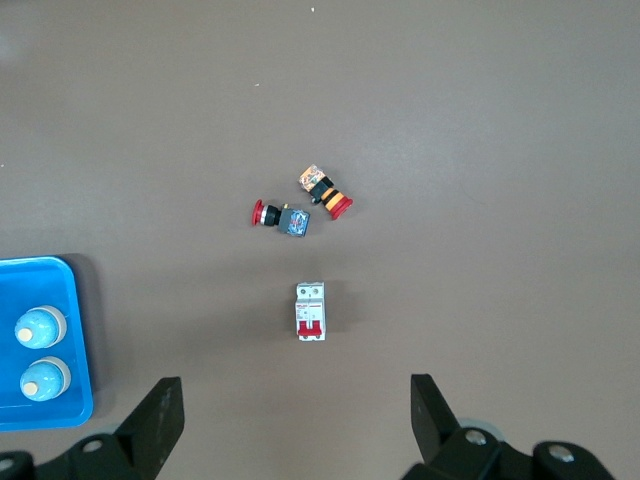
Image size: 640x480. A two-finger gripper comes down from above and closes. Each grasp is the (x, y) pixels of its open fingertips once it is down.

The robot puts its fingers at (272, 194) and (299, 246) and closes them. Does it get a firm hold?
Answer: Yes

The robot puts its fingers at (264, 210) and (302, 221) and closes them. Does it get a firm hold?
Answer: No

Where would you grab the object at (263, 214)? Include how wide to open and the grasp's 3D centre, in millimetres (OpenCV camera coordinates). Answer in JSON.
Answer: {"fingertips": [[278, 235], [288, 197]], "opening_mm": 56, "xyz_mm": [-55, -36, 555]}

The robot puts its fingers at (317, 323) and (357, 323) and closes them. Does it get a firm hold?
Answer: No

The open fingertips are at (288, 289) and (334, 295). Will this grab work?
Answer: Yes

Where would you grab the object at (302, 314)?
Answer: [[290, 306], [331, 306]]

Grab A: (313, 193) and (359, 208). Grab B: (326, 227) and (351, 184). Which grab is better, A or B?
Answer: B

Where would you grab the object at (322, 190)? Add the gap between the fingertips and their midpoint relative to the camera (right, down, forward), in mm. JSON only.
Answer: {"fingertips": [[312, 163], [337, 221]], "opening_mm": 89, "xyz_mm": [4, -69, 548]}

